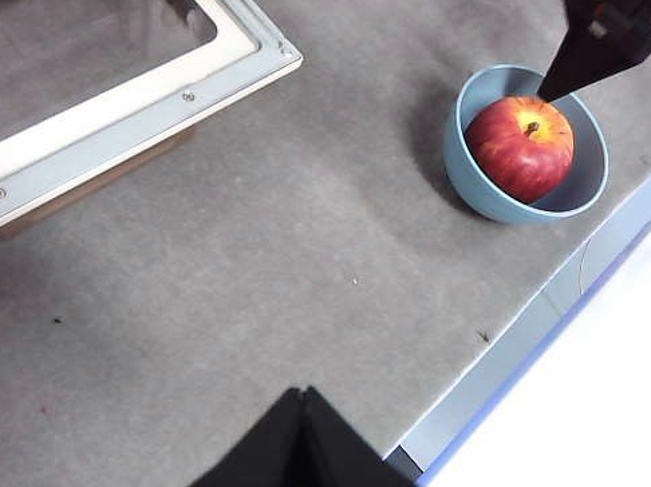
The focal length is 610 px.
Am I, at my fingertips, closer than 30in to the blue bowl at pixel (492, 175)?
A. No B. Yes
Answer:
B.
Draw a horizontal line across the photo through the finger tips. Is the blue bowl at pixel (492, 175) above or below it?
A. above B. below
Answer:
A.
